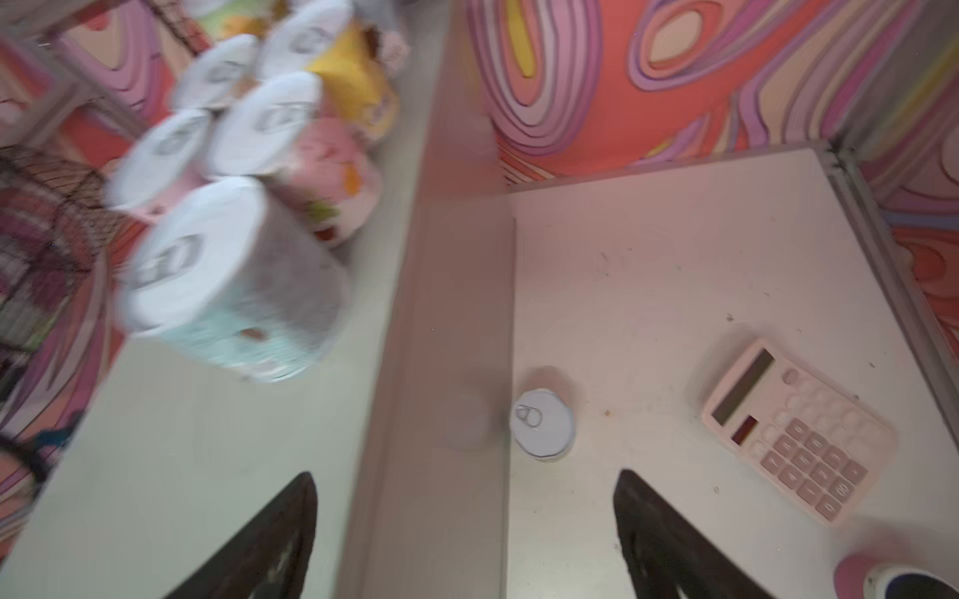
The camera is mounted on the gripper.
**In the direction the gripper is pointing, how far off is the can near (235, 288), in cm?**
5.5 cm or so.

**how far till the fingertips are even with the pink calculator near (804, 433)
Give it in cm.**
It's 18.8 cm.

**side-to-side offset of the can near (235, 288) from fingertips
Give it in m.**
My estimate is 0.084 m to the left.

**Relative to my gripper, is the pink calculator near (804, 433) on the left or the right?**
Confirmed: right.

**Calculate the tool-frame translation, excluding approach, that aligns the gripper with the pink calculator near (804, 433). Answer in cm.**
It's 36.3 cm to the right and 18.7 cm down.

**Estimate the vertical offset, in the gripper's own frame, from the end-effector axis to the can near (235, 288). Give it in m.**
For the arm to point straight at the can near (235, 288), its up/down shift in the gripper's frame is 0.033 m up.

